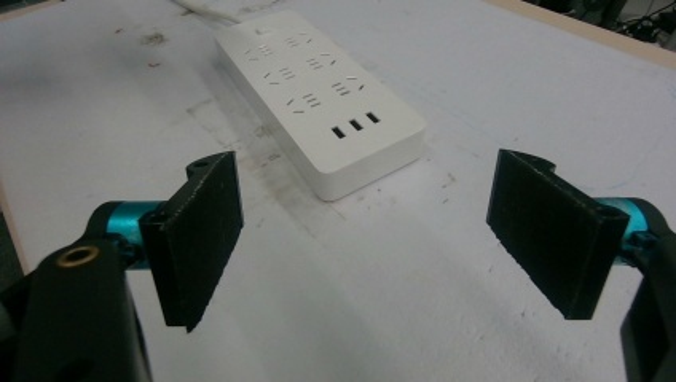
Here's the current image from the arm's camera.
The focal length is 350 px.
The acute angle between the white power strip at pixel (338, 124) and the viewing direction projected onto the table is 30°.
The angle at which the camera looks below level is 51°.
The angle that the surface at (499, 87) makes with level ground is 0°.
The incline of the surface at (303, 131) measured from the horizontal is 1°.
